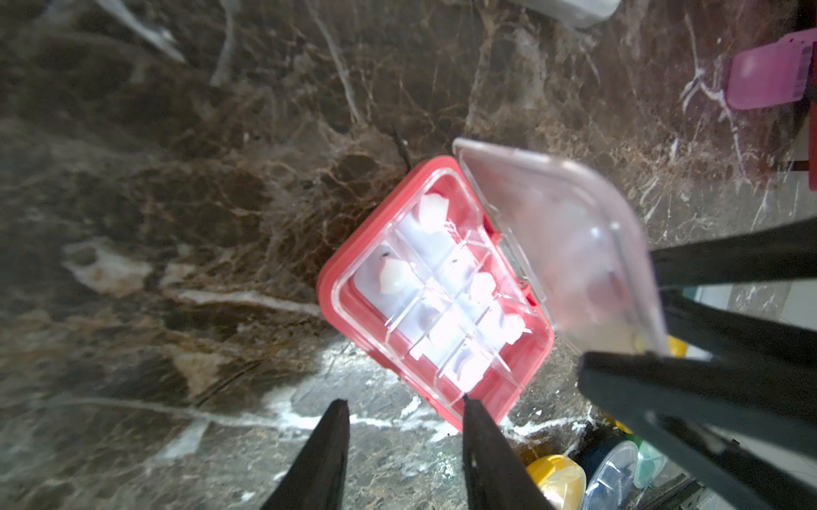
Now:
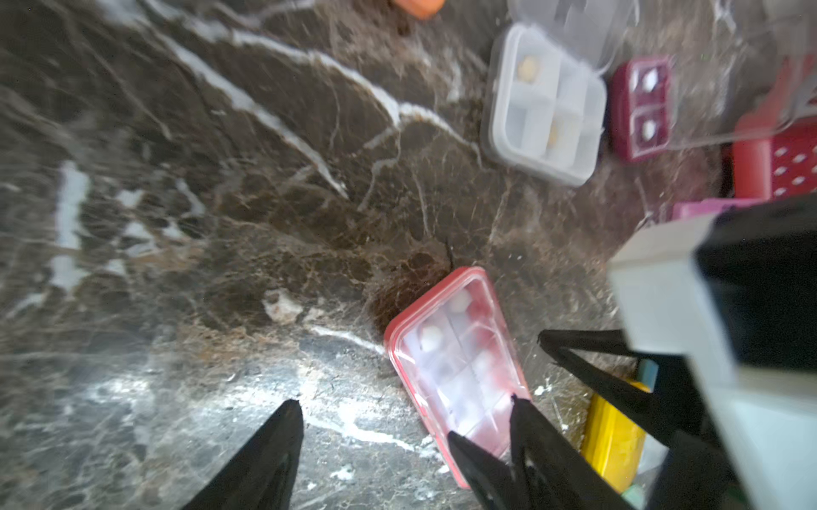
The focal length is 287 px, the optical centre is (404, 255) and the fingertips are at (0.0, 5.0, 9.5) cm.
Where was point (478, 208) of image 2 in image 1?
[442, 71]
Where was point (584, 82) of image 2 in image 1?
out of view
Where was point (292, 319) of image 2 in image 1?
[138, 286]
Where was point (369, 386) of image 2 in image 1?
[305, 361]
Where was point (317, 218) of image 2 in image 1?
[127, 103]
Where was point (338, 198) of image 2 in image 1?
[164, 62]
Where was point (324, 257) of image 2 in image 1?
[167, 175]
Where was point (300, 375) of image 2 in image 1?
[182, 365]
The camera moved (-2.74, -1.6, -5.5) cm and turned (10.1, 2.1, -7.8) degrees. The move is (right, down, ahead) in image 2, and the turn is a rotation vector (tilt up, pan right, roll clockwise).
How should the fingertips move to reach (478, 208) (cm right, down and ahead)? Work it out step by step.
Same point in image 1: (442, 71)
Lens distortion: small
Corrected for the turn = (442, 71) rotated by (-10.1, -2.1, 7.8) degrees = (448, 142)
Parallax in y = 142 - 208 = -66 px
Pixels from centre = 142 - 255 = -113 px
Depth = (focal length * move down - pixels from centre * move ahead) / parallax = (287 * (-1.6) - (-113) * (-5.5)) / (-66) = (-459.2 - 621.5) / (-66) = -1080.7 / (-66) = 16.4 cm
Right of the camera ≈ 4.2 cm
Down from the camera ≈ -2.5 cm
From the fingertips = (right, down, depth) - fingertips = (4.2, -2.5, 16.4) - (0.0, 5.0, 9.5) = (4.2, -7.5, 6.9) cm
Between the fingers? no
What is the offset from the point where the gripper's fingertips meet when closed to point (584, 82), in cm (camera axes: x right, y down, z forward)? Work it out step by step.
Same point in image 1: out of view, so can't triangulate
Depth ≈ 17.9 cm
Right of the camera ≈ 11.3 cm
Down from the camera ≈ -10.1 cm
From the fingertips = (right, down, depth) - fingertips = (11.3, -10.1, 17.9) - (0.0, 5.0, 9.5) = (11.3, -15.1, 8.4) cm
Between the fingers? no
